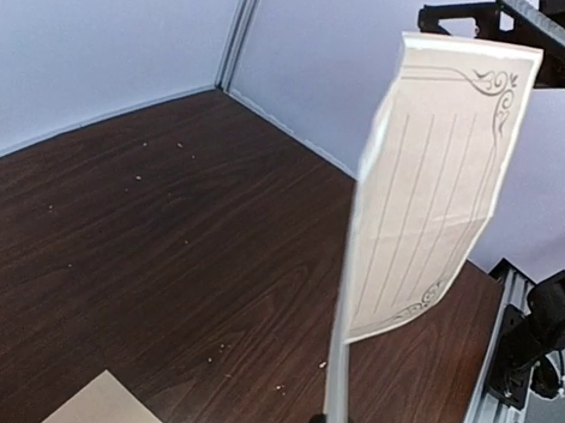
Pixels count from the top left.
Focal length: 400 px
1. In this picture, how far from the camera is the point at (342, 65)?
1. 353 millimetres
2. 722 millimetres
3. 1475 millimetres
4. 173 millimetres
2.
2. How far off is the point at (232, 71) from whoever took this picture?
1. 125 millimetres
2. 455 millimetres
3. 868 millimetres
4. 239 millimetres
3.
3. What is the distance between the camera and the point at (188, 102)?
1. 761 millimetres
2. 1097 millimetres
1.
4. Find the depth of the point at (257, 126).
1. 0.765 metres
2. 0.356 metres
1.
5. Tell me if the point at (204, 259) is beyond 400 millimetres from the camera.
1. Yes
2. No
1.
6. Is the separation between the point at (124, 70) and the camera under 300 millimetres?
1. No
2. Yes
1.
